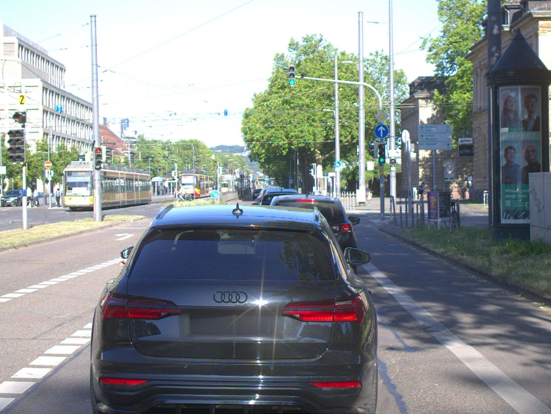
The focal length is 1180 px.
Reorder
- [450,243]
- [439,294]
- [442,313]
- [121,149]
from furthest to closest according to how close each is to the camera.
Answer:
[121,149], [450,243], [439,294], [442,313]

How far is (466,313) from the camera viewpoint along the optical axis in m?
15.2

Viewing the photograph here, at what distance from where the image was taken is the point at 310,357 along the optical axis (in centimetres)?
687

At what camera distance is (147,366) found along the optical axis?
6947 mm

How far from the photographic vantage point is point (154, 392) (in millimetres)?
6777

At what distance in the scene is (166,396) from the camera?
22.5ft

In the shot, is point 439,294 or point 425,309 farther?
point 439,294

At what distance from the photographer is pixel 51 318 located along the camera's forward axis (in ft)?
46.0

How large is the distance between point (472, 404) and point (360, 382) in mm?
2141

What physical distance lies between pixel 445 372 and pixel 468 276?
37.7ft

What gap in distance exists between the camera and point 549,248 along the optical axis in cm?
2409

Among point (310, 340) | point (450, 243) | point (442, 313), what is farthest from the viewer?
point (450, 243)

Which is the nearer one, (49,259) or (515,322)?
(515,322)

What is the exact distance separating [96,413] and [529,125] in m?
23.1

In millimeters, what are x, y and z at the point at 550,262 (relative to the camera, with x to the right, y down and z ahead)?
(5047, 1012, 21667)

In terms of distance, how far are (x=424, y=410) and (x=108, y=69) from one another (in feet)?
140

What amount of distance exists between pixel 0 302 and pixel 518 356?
7.52 m

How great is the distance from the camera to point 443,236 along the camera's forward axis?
32310 mm

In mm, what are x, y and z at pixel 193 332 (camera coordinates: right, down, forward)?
(-463, 698, 6617)

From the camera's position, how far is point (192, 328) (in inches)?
257

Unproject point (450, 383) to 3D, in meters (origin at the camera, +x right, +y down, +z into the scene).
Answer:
(1.44, 1.44, 9.69)

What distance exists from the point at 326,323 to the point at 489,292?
12313 mm

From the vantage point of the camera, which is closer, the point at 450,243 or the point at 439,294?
the point at 439,294
